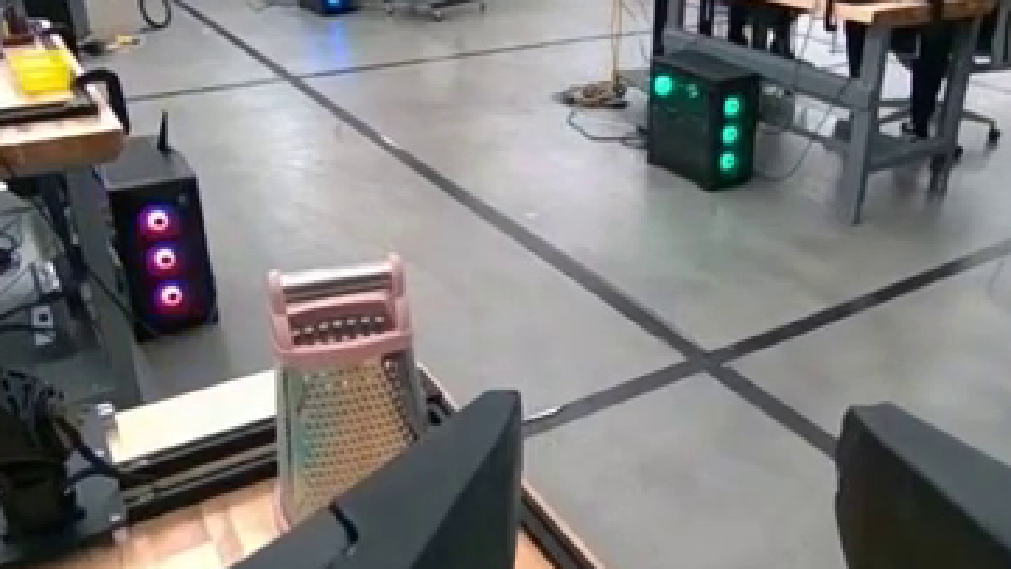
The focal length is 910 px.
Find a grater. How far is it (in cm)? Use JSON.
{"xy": [340, 320], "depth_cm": 75.0}
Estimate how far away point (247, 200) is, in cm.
358.2
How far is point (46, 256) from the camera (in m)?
2.460
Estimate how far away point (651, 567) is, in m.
1.960
